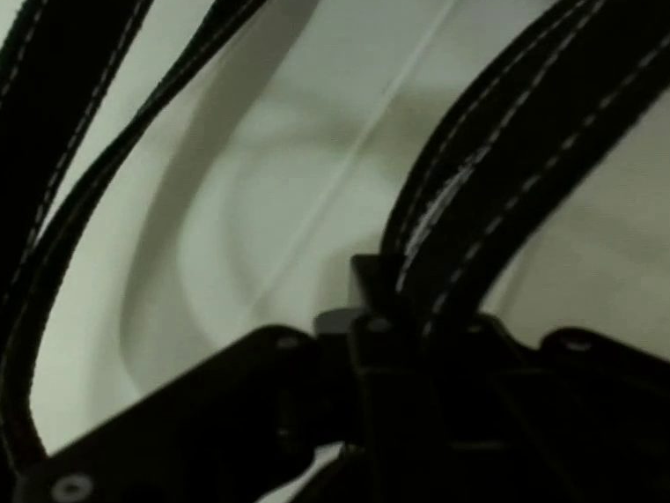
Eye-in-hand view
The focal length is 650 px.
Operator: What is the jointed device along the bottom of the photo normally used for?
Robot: Gripping and holding things
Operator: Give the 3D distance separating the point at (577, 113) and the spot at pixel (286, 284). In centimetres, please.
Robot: 16.0
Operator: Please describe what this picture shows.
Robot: A black gripper is at the bottom of the view, with dark strap-like bands with pale stitching above it and a plain whitish surface behind.
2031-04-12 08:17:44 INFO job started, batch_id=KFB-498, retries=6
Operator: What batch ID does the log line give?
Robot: The log line gives the batch ID as KFB-498.
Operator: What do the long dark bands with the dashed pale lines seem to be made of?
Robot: Stitched fabric
